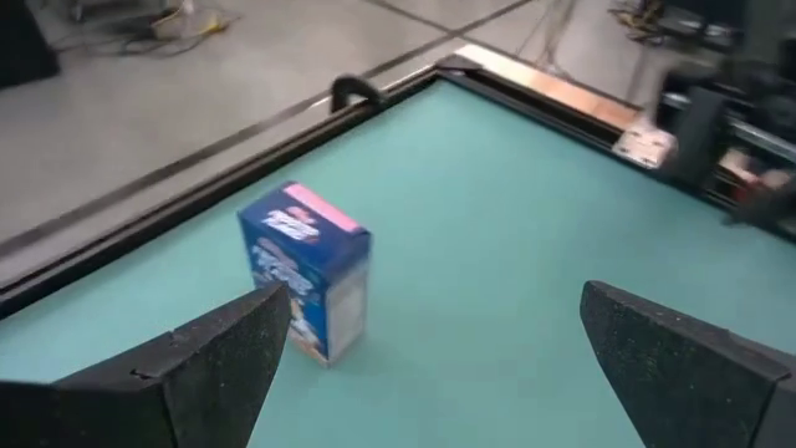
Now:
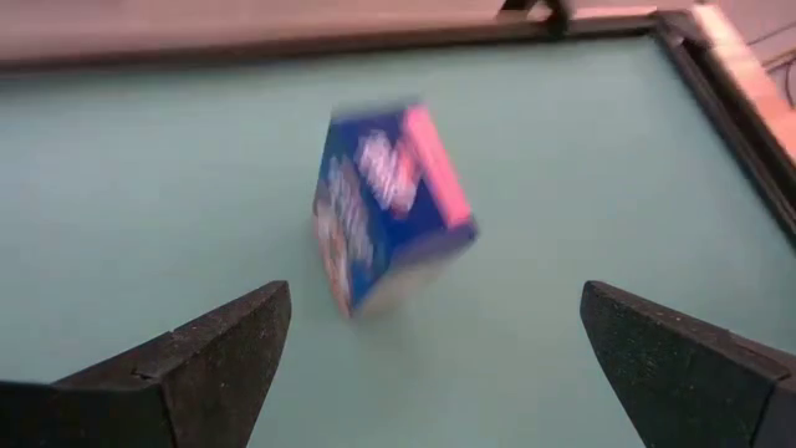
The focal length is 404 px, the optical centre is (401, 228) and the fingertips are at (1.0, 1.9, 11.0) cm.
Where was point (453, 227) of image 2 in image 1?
[354, 233]
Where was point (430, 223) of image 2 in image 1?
[337, 237]
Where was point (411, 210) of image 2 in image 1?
[319, 235]
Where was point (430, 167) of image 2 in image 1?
[317, 208]
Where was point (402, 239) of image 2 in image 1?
[325, 258]
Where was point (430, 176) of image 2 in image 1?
[319, 211]
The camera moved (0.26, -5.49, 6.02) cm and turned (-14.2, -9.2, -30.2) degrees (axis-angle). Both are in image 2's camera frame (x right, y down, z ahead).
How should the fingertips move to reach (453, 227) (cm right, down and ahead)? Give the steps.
Match in image 1: (354, 233)
Lens distortion: small
Without the rotation = (354, 233) rotated by (14.2, 9.2, 30.2) degrees = (446, 128)
Parallax in y = 128 − 227 = -99 px
Pixels from centre = 128 − 228 = -100 px
Depth = (focal length × move down − pixels from centre × move ahead) / parallax = (404 × (-5.49) − (-100) × 6.02) / (-99) = (-2217.96 − (-602)) / (-99) = -1615.96 / (-99) = 16.3 cm
Right of the camera = (x − centre x) × depth / focal length = (453 − 401) × 16.3 / 404 = 2.1 cm
Down from the camera = (y − centre y) × depth / focal length = (227 − 228) × 16.3 / 404 = 0.0 cm
From the fingertips = (right, down, depth) − fingertips = (2.1, 0.0, 16.3) − (1.0, 1.9, 11.0) = (1.1, -1.9, 5.3) cm
Between the fingers? no
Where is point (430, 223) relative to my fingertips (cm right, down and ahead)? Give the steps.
Match in image 1: (337, 237)
Lens distortion: small
Without the rotation = (337, 237) rotated by (14.2, 9.2, 30.2) degrees = (429, 123)
Parallax in y = 123 − 223 = -100 px
Pixels from centre = 123 − 228 = -105 px
Depth = (focal length × move down − pixels from centre × move ahead) / parallax = (404 × (-5.49) − (-105) × 6.02) / (-100) = (-2217.96 − (-632.1)) / (-100) = -1585.86 / (-100) = 15.9 cm
Right of the camera = (x − centre x) × depth / focal length = (430 − 401) × 15.9 / 404 = 1.1 cm
Down from the camera = (y − centre y) × depth / focal length = (223 − 228) × 15.9 / 404 = -0.2 cm
From the fingertips = (right, down, depth) − fingertips = (1.1, -0.2, 15.9) − (1.0, 1.9, 11.0) = (0.1, -2.1, 4.9) cm
Between the fingers? no
